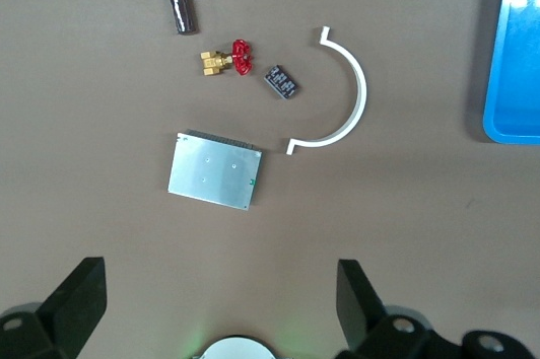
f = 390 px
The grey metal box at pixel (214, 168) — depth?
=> Somewhere near 23.8 inches.
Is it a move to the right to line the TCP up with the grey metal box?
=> No.
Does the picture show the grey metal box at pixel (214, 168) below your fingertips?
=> No.
